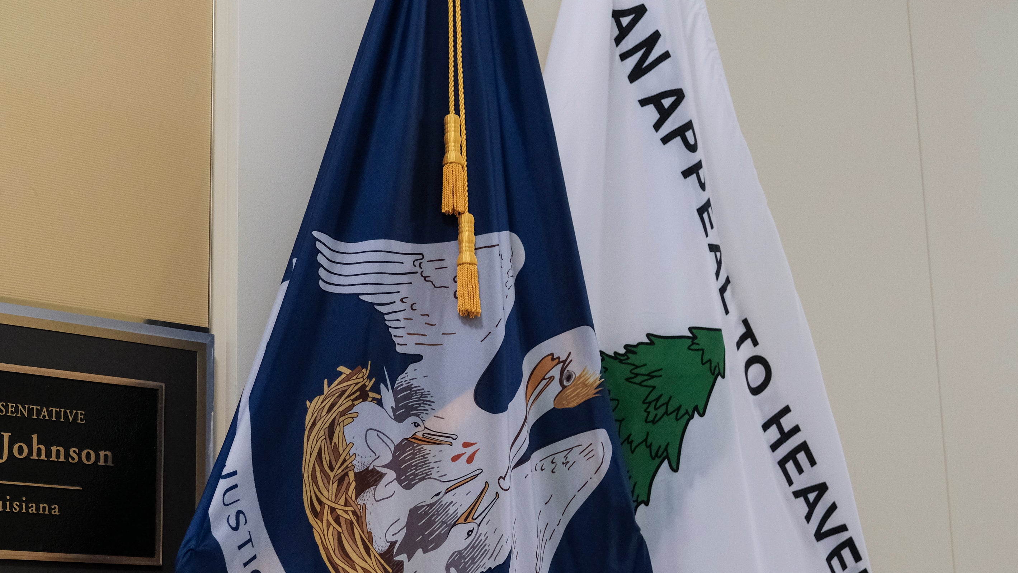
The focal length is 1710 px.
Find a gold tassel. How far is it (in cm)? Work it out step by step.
Position in the image: (468, 270)
Edge pixels: (467, 212), (468, 316)
Size in the image = √((468 − 467)² + (316 − 212)²) = 104 px
True size ≈ 8.5 cm
Distance = focal length × true size ÷ size in the image = 1710 × 8.5 ÷ 104 = 139.8 cm
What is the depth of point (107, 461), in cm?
139.9
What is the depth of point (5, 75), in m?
1.422
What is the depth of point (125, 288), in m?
1.447
